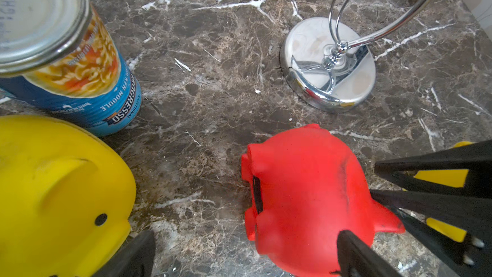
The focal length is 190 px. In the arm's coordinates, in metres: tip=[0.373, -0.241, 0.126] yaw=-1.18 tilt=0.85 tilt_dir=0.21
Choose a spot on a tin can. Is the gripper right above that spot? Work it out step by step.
Tin can: at (66, 55)
Spot straight below the gripper: (223, 225)
Offset right in the picture ≈ -0.111 m
Offset up in the picture ≈ 0.098 m
Picture right, in the arm's axes = (cos(yaw), sin(yaw)) = (cos(-1.18), sin(-1.18)) = (0.381, -0.925)
Picture up, in the arm's axes = (-sin(yaw), cos(yaw)) = (0.925, 0.381)
Move = offset right · picture right + offset up · picture up = -0.111 · (0.381, -0.925) + 0.098 · (0.925, 0.381) = (0.048, 0.140) m
Goal = tip + move = (0.373, -0.241) + (0.048, 0.140) = (0.421, -0.101) m
Distance to move = √(0.048² + 0.140²) = 0.148 m
Lined up (within 0.02 m)? 0.148 ≥ 0.02, so no
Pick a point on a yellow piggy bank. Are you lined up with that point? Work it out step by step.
Yellow piggy bank: at (42, 199)
Spot straight below the gripper: (223, 225)
Offset right in the picture ≈ -0.103 m
Offset up in the picture ≈ 0.019 m
Picture right, in the arm's axes = (cos(yaw), sin(yaw)) = (cos(-1.18), sin(-1.18)) = (0.381, -0.925)
Picture up, in the arm's axes = (-sin(yaw), cos(yaw)) = (0.925, 0.381)
Move = offset right · picture right + offset up · picture up = -0.103 · (0.381, -0.925) + 0.019 · (0.925, 0.381) = (-0.022, 0.103) m
Goal = tip + move = (0.373, -0.241) + (-0.022, 0.103) = (0.351, -0.138) m
Distance to move = √((-0.022)² + 0.103²) = 0.105 m
Lined up (within 0.02 m)? 0.105 ≥ 0.02, so no
